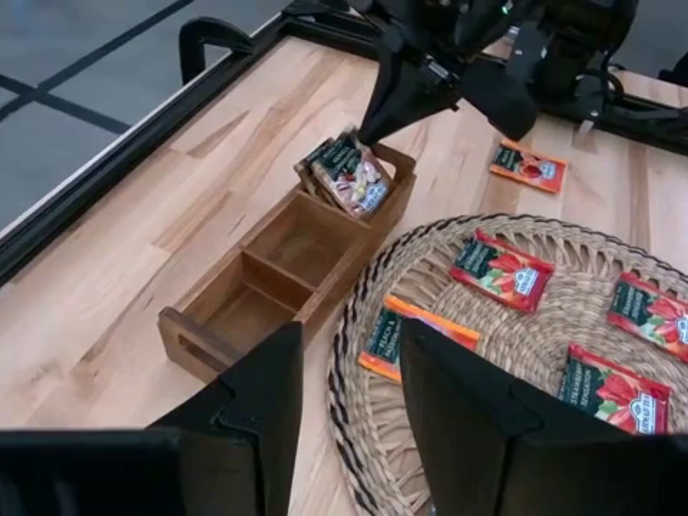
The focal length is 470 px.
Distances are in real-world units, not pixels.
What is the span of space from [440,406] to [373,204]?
1.076 ft

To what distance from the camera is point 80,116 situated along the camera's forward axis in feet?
6.070

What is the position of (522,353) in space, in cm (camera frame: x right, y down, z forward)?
(13.7, 7.4, 36.6)

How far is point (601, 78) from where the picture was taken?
0.591 meters

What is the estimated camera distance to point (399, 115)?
38.0 cm

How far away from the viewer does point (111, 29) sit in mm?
2366

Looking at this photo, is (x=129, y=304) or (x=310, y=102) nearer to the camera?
(x=129, y=304)

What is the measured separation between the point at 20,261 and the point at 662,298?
1.761 ft

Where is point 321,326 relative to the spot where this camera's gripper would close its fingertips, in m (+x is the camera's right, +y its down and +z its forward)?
(-0.020, 0.033, 0.250)

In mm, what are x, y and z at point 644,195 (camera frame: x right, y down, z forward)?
(327, -68, 528)

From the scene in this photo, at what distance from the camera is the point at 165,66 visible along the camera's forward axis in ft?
7.180

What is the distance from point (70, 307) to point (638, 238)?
52.3 centimetres

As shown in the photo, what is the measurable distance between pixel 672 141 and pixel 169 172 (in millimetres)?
590

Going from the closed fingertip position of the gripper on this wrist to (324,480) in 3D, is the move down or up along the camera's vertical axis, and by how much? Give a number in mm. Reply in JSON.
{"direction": "down", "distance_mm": 120}

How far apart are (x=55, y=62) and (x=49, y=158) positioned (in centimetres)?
75.3

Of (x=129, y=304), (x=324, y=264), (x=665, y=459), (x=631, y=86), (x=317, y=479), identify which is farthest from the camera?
(x=631, y=86)

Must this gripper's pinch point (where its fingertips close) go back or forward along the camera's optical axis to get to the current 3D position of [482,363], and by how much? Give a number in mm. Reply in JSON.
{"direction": "back", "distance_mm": 26}

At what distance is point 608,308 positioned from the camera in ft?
1.316

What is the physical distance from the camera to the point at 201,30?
22.61 inches

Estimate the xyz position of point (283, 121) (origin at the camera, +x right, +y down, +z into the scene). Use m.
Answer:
(-0.071, -0.158, 0.532)

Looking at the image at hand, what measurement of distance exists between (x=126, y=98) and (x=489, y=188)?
1.950 m

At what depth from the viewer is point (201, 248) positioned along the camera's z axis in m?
0.395

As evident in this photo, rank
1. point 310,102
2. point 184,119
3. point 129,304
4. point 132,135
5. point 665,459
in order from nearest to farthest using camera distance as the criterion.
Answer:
1. point 665,459
2. point 129,304
3. point 132,135
4. point 184,119
5. point 310,102

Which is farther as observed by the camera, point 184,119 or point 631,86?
point 631,86

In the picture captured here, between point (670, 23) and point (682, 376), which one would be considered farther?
point (670, 23)

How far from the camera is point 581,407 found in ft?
1.103

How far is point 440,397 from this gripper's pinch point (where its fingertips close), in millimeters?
32
